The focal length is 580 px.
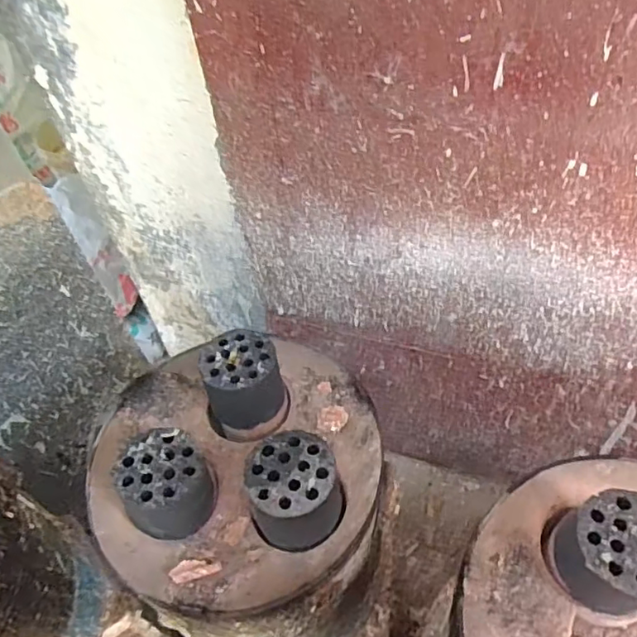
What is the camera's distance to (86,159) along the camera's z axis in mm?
1045

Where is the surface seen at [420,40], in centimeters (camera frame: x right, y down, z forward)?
(12.0, -32.5, 67.4)

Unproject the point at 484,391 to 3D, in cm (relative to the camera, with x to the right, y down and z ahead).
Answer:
(34.3, 15.1, 118.9)

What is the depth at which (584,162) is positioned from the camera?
0.724 meters

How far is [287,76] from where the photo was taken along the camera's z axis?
0.773 metres

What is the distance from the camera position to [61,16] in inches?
32.41

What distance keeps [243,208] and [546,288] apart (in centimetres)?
52.0

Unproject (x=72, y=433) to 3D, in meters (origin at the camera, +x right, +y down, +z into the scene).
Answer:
(-0.563, 0.262, 1.316)

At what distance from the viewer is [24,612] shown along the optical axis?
29.33 inches

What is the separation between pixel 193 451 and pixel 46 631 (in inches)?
15.29

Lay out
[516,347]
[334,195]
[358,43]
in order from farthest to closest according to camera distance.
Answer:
1. [516,347]
2. [334,195]
3. [358,43]

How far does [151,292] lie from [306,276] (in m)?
0.444

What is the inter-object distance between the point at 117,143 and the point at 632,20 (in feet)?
2.585

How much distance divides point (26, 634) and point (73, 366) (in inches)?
23.79

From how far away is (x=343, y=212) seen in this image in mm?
928

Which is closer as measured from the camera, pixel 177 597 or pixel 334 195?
pixel 177 597

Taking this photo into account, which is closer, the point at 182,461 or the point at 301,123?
the point at 182,461

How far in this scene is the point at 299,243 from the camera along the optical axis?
3.345 ft

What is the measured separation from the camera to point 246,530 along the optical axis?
0.679 m

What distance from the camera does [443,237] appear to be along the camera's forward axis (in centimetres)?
89.8

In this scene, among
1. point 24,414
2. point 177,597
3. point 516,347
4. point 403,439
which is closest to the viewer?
point 177,597

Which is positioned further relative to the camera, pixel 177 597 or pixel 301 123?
pixel 301 123

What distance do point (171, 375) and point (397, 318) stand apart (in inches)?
18.13
